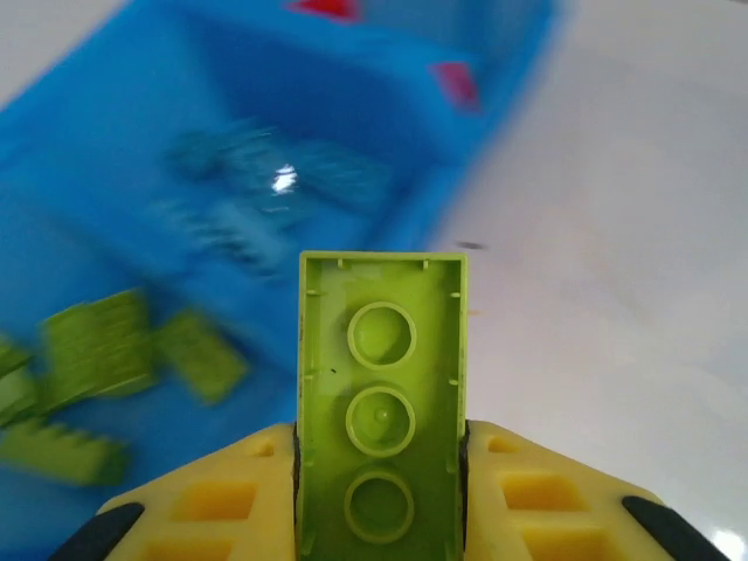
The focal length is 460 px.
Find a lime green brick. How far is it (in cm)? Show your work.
Pixel: (382, 316)
Endpoints: (299, 406), (463, 408)
Size in the image = √((463 - 299)² + (408 - 406)²) = 164 px
True size ≈ 3.0 cm
Depth = focal length × true size / size in the image = 460 × 3.0 / 164 = 8.4 cm
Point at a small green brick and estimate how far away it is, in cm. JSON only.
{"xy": [55, 452], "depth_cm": 25.1}
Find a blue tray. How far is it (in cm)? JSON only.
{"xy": [172, 67], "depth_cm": 32.1}
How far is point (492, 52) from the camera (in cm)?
37.8
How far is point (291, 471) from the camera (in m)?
0.072
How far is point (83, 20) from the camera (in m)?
0.405
